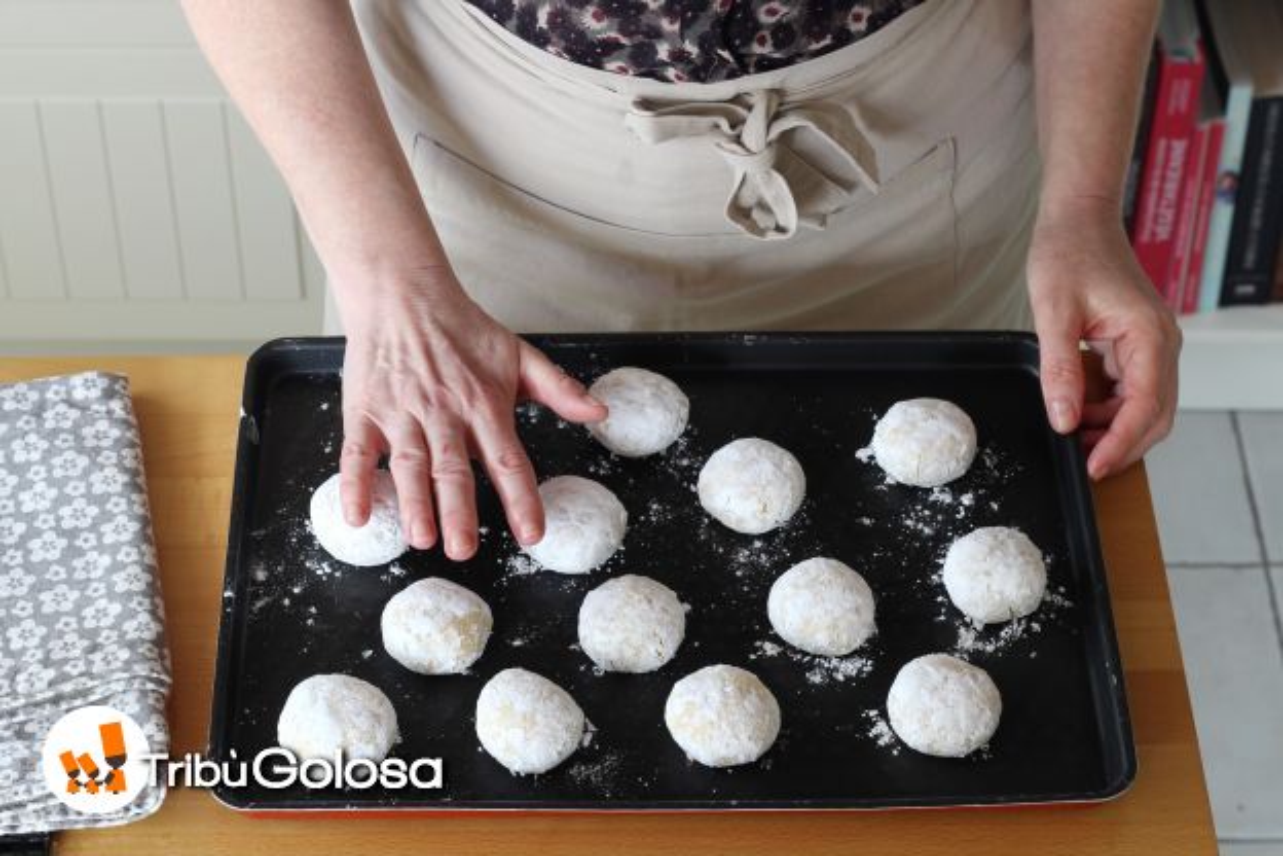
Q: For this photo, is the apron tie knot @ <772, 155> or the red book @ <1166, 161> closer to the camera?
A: The apron tie knot.
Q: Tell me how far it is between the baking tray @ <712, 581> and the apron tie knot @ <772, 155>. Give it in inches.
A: 8.7 in.
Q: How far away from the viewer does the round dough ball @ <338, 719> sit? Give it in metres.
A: 1.120 m.
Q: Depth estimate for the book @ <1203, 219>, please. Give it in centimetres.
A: 180.0 cm.
